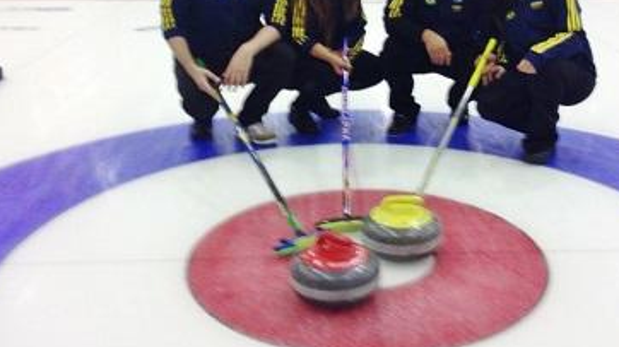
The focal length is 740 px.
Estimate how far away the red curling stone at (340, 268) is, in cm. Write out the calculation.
Endpoints: (289, 269), (380, 269)
True size ≈ 22.9 cm
Size in pixels = 380 − 289 = 91 px
Depth = focal length × true size ÷ size in pixels = 740 × 22.9 ÷ 91 = 186.2 cm
